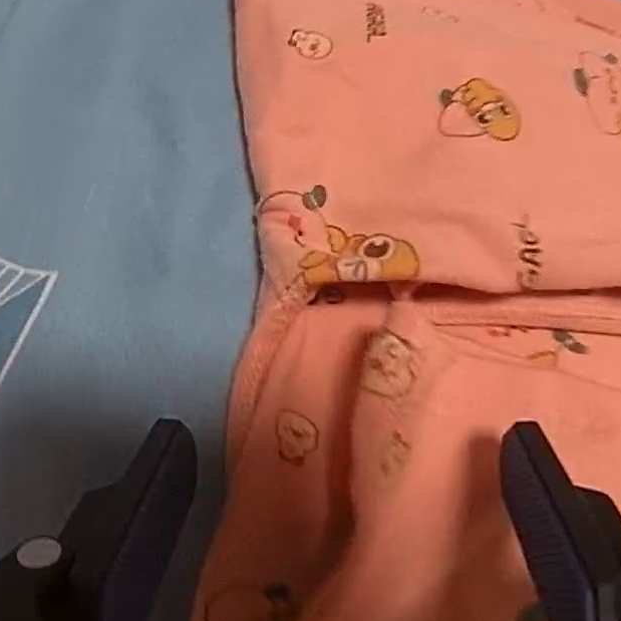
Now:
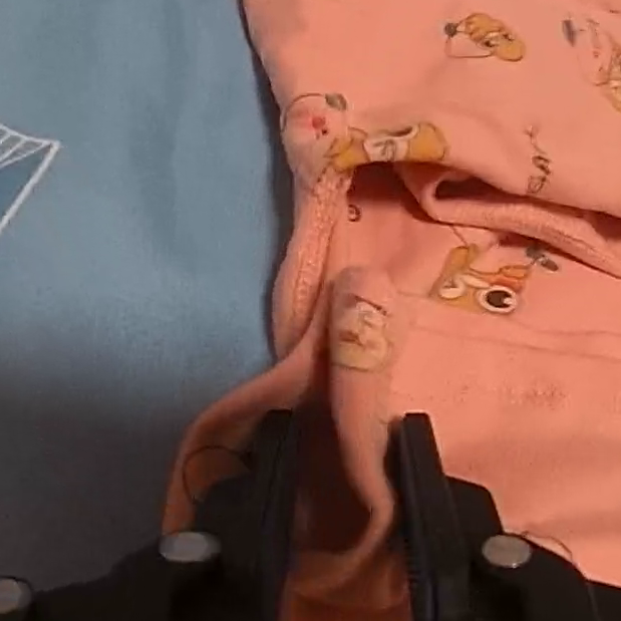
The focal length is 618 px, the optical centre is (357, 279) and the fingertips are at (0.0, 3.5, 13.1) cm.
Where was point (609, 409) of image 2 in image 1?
out of view
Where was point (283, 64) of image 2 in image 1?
[277, 158]
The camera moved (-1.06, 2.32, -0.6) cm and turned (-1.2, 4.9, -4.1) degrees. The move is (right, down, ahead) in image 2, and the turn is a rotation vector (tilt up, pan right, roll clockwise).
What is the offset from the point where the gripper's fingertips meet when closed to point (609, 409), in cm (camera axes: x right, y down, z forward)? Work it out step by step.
Same point in image 1: out of view, so can't triangulate
Depth by eye ≈ 14.8 cm
Right of the camera ≈ 6.5 cm
Down from the camera ≈ 3.4 cm
Offset = (right, down, depth) - fingertips = (6.5, 3.4, 14.8) - (0.0, 3.5, 13.1) = (6.5, -0.1, 1.7) cm
Would the fingertips close on that exact spot? no
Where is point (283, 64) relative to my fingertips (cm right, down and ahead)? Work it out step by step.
Same point in image 1: (277, 158)
Lens distortion: too large to triangulate
Depth by eye ≈ 15.7 cm
Right of the camera ≈ -2.0 cm
Down from the camera ≈ -5.7 cm
Offset = (right, down, depth) - fingertips = (-2.0, -5.7, 15.7) - (0.0, 3.5, 13.1) = (-2.0, -9.2, 2.6) cm
Would the fingertips close on that exact spot? no
